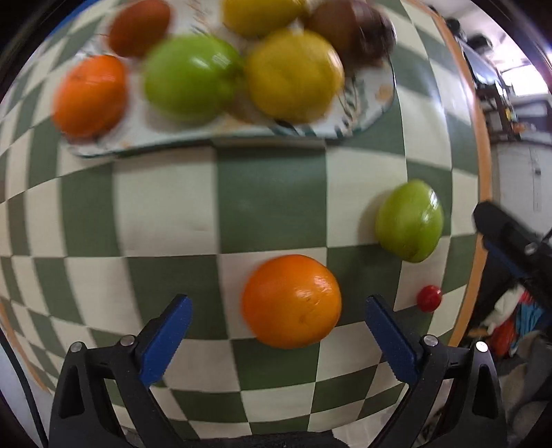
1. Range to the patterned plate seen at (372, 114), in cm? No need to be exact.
~13 cm
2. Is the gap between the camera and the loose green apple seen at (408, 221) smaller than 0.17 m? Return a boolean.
True
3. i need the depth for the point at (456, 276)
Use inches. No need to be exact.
~8 in
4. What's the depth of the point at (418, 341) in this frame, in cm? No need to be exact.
~6 cm
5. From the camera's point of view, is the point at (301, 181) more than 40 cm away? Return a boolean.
False
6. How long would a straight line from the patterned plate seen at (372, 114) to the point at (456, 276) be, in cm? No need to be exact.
~23 cm
